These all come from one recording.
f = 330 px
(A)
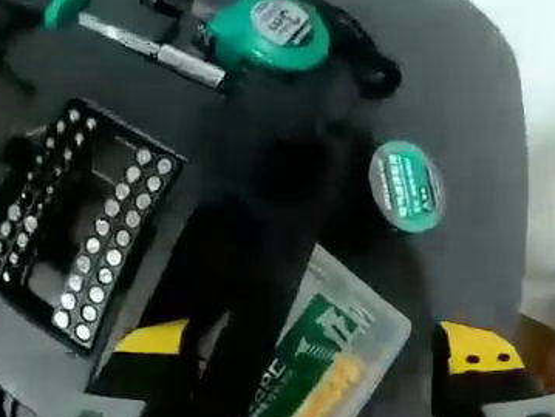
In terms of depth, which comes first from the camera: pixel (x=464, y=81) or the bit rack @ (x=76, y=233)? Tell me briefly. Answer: The bit rack @ (x=76, y=233) is closer.
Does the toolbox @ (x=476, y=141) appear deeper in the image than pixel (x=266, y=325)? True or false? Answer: true
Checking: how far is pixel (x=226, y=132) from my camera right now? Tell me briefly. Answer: 13.0 cm.
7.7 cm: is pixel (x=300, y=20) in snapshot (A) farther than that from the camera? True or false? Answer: true
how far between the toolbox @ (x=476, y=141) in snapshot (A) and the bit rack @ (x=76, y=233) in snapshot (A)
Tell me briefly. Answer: My estimate is 25.5 cm.
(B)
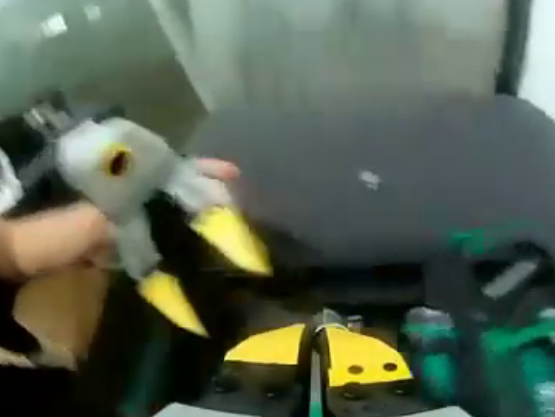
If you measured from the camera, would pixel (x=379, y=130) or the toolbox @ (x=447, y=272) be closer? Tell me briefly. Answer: The toolbox @ (x=447, y=272) is closer.
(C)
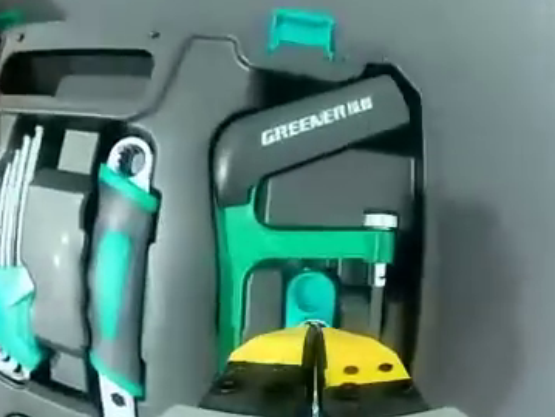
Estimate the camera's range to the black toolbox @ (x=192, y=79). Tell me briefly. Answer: Estimated at 13.4 cm.
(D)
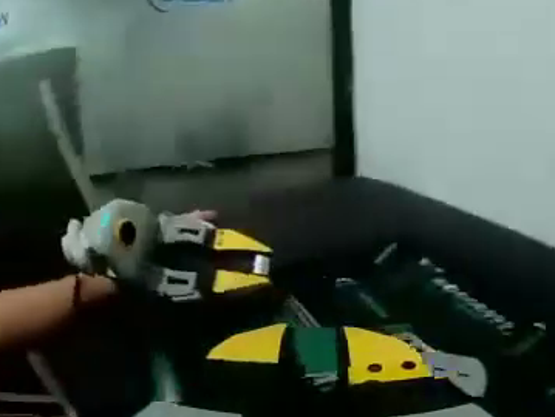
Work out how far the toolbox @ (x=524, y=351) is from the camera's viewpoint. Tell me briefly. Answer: The camera is 20.0 cm from the toolbox @ (x=524, y=351).
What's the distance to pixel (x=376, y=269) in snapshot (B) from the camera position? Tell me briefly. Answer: Looks like 25.8 cm.
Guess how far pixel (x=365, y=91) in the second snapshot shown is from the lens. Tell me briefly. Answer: About 71.1 cm from the camera.
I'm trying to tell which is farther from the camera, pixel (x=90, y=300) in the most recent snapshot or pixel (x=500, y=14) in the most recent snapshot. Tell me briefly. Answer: Pixel (x=500, y=14) in the most recent snapshot is further away.
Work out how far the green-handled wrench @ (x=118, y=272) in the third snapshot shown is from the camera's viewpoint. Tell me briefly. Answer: Maybe 12.2 cm.
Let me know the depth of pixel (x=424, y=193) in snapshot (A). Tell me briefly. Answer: It's 17.0 cm away.
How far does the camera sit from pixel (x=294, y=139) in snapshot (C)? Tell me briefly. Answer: I'd say 13.5 cm.
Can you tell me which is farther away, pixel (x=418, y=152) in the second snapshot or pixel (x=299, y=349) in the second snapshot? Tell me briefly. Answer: Pixel (x=418, y=152) in the second snapshot is the farther one.
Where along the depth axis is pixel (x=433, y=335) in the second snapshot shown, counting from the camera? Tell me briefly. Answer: The camera is 20.5 cm from pixel (x=433, y=335) in the second snapshot shown.
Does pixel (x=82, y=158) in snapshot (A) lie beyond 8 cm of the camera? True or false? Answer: true
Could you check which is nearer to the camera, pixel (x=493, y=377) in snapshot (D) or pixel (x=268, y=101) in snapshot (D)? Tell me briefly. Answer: Pixel (x=493, y=377) in snapshot (D) is nearer.
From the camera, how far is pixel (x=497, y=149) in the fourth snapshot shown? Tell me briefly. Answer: Looks like 48.6 cm.
